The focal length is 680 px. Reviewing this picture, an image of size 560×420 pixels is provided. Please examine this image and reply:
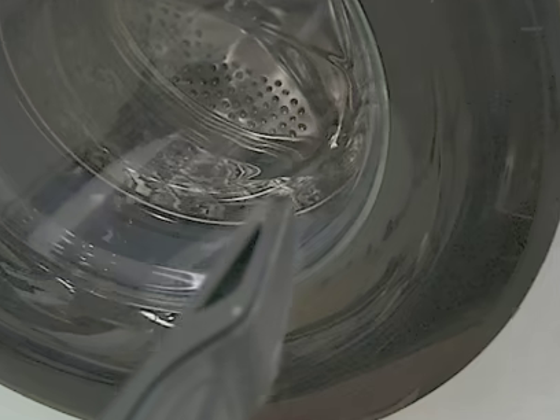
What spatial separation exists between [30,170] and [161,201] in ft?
0.286

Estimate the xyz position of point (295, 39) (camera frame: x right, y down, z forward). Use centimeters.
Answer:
(1.0, -10.6, 42.1)

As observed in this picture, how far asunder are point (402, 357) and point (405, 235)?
8.2 cm

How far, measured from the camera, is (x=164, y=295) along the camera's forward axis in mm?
497

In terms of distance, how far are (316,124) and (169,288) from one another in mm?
155

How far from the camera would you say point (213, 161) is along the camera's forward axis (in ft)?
1.612

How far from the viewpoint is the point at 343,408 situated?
452 mm

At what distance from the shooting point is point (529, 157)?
0.322m

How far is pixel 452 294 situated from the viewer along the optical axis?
0.385m

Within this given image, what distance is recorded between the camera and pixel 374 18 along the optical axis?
1.096 ft

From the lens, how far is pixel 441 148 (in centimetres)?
35.1

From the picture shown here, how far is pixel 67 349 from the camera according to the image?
0.516 meters

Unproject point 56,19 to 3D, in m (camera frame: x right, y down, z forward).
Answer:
(-0.139, -0.122, 0.462)

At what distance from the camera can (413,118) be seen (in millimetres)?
353

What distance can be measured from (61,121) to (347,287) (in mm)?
229

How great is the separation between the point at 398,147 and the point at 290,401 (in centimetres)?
19.6

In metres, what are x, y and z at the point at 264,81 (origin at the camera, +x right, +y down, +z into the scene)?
(-0.010, -0.084, 0.450)
